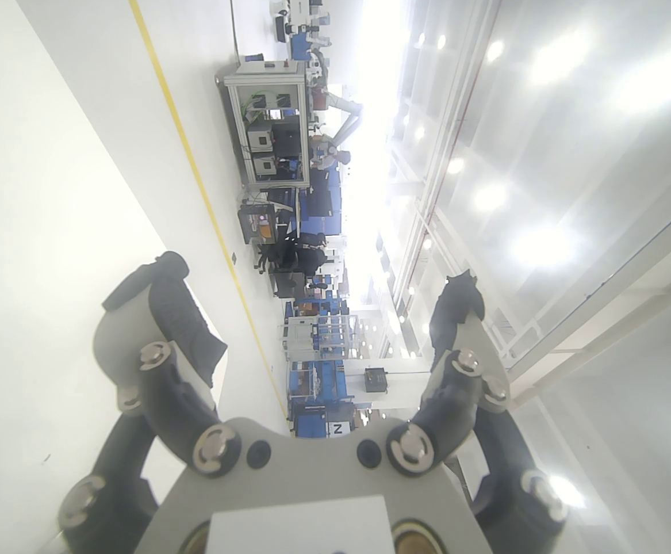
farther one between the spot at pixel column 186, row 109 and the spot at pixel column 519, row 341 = spot at pixel column 519, row 341
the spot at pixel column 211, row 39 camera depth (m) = 2.38
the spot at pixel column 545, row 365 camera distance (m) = 4.82
